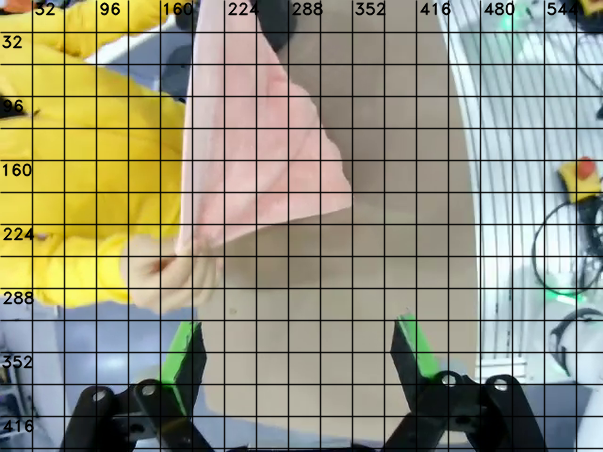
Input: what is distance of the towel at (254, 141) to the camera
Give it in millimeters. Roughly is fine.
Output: ~454 millimeters
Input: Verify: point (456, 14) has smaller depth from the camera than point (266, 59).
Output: no
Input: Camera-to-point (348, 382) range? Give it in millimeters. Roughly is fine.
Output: ~615 millimeters
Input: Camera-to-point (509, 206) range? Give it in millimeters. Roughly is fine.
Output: ~633 millimeters
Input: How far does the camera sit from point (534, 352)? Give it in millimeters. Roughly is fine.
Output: ~583 millimeters
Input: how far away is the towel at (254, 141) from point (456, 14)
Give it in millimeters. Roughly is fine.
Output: ~674 millimeters
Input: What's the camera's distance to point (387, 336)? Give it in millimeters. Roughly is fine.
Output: ~591 millimeters
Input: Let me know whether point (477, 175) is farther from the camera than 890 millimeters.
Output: no
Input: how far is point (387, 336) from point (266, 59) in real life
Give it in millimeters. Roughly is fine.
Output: ~514 millimeters
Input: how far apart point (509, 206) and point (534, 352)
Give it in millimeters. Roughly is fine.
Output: ~324 millimeters
